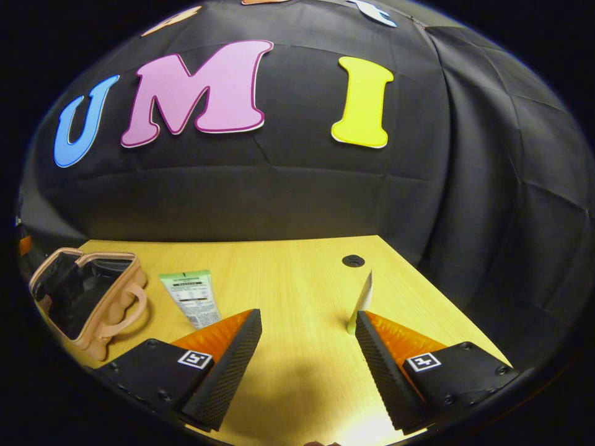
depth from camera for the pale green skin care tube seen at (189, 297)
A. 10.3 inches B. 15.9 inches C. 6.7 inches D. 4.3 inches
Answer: C.
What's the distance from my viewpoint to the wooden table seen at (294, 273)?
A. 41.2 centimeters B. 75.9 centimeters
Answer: A.
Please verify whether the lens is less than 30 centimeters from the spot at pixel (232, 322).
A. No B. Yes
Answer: B.
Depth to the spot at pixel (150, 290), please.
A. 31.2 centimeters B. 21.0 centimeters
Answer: A.
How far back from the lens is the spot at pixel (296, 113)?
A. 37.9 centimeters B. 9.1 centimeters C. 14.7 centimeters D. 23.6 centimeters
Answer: A.
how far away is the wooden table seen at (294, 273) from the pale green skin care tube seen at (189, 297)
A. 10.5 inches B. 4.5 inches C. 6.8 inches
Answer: A.
